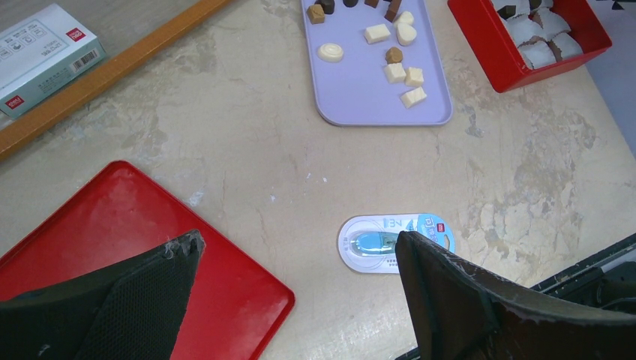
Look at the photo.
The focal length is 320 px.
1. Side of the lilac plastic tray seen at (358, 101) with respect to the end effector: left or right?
Right.
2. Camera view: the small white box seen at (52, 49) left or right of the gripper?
Left.
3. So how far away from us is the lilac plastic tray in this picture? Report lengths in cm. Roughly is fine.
~46 cm.
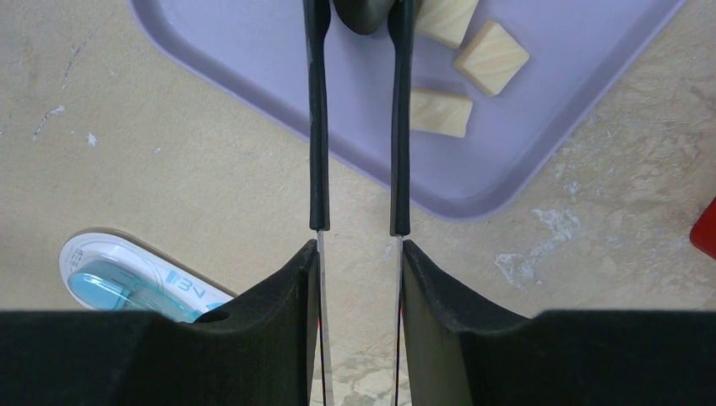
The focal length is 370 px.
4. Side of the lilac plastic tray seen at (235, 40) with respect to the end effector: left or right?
Left.
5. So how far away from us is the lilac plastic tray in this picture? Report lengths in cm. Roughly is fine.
~18 cm.
